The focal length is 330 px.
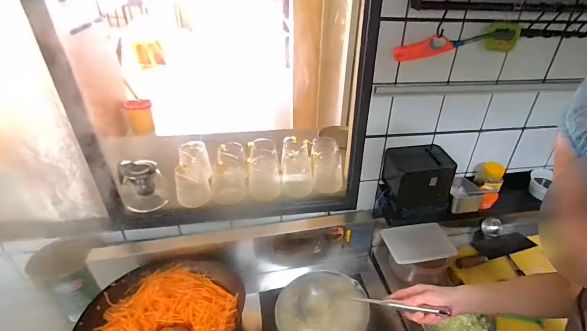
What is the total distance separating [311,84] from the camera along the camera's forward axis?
211.9 centimetres

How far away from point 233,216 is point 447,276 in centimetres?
67.0

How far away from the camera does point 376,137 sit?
91.5 centimetres

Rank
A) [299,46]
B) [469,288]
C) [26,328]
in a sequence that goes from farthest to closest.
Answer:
1. [299,46]
2. [26,328]
3. [469,288]

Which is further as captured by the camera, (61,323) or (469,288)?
(61,323)

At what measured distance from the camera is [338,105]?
6.395ft

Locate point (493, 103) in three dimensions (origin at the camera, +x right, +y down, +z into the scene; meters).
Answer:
(0.560, -0.172, 0.888)

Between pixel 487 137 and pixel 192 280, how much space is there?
3.336 ft

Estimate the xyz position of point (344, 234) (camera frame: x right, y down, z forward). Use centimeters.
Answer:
(15.1, 20.2, 95.8)

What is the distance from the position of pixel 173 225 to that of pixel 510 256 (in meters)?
1.024

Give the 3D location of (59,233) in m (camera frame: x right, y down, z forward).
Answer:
(-0.592, 0.175, 0.906)

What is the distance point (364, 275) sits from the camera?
3.192ft

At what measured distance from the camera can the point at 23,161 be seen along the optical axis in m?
0.853

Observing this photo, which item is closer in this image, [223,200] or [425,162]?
[425,162]

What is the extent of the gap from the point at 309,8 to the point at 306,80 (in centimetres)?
41.1

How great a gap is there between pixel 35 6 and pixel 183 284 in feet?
2.083

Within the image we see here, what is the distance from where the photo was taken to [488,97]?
2.876 ft

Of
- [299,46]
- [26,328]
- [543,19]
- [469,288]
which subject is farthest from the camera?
[299,46]

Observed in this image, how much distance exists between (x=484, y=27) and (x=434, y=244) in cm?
58.9

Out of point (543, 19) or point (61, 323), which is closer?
point (543, 19)

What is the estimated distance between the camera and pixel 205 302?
2.576 feet

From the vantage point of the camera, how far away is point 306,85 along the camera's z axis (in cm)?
215.1

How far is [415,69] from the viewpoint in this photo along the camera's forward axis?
0.811 m
